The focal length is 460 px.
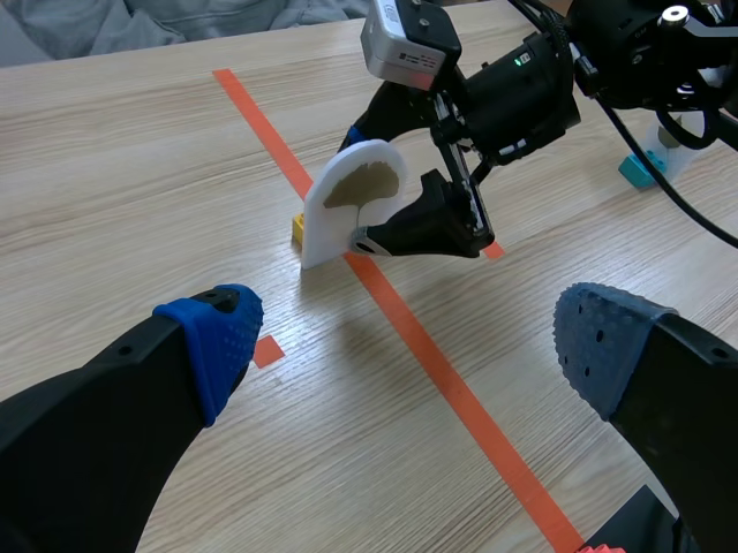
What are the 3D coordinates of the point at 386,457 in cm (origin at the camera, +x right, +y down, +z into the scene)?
(0.9, 10.9, 28.7)

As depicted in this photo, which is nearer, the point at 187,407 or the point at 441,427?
the point at 187,407

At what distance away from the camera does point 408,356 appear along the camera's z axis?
0.331m

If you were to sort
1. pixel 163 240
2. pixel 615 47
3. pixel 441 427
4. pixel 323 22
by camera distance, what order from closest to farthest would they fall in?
1. pixel 615 47
2. pixel 441 427
3. pixel 163 240
4. pixel 323 22

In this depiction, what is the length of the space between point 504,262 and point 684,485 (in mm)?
328

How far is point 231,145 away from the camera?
1.402 ft

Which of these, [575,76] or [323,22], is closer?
[575,76]

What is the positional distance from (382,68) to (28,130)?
34.2 cm

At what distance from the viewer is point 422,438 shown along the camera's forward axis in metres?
0.298

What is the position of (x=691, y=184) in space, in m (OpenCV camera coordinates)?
(0.367, -0.117, 0.516)

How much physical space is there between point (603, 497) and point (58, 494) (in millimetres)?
325

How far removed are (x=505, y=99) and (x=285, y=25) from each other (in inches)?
19.45

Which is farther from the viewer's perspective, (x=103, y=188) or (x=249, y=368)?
(x=103, y=188)

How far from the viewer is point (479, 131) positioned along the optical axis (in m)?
0.262

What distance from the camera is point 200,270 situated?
344 millimetres

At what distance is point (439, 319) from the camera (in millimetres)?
355

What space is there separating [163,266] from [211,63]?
0.917 feet

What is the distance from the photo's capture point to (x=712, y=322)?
40.1cm

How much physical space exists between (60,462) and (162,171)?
0.383 meters

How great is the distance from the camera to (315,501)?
0.266m

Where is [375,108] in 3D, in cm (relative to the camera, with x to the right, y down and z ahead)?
(0.2, -13.2, 33.5)

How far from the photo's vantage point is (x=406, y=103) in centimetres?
32.4

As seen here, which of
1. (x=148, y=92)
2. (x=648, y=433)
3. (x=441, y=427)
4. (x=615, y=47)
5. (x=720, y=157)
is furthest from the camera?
(x=720, y=157)
